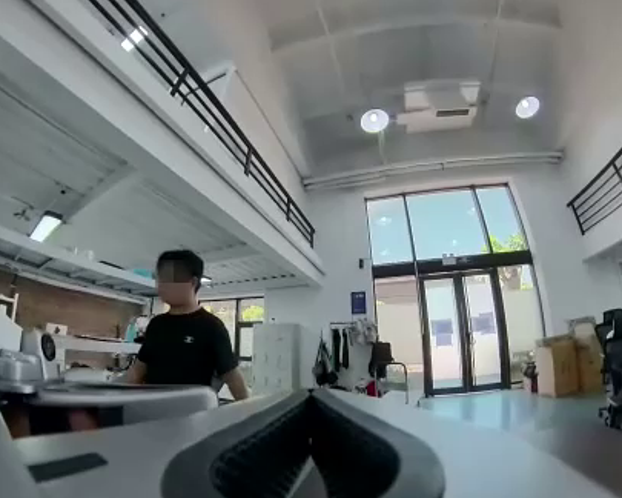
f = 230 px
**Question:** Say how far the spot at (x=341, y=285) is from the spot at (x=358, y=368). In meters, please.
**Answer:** 1.75 m

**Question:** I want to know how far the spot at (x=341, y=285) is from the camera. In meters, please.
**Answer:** 4.90 m

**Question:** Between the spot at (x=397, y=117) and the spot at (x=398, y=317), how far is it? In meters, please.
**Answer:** 4.16 m

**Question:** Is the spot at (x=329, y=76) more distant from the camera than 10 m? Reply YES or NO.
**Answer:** NO

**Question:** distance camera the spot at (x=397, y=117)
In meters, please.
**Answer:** 4.35 m

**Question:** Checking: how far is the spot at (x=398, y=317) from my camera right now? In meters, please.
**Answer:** 4.56 m

